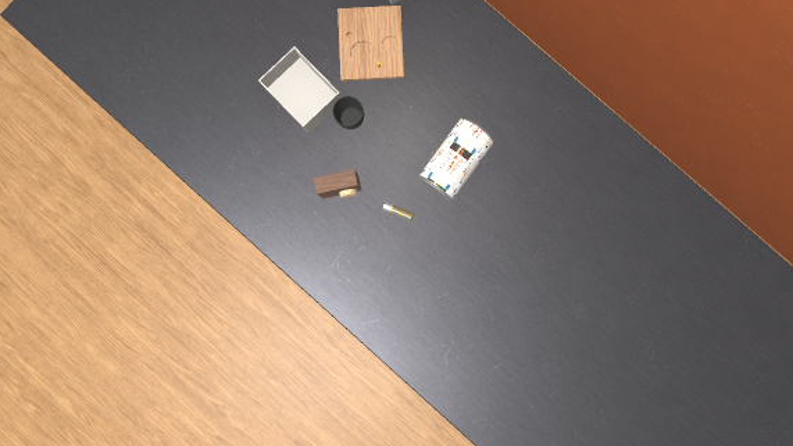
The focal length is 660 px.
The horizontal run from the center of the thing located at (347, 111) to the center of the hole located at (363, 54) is 10.9 centimeters.
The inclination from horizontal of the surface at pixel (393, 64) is 0 deg.
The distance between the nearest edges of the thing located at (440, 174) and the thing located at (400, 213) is 4.8 centimeters.
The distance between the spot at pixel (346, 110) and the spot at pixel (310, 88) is 7.2 centimeters.
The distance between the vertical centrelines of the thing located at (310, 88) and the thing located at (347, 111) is 9.0 centimeters.
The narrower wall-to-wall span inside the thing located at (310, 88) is 7.6 centimeters.
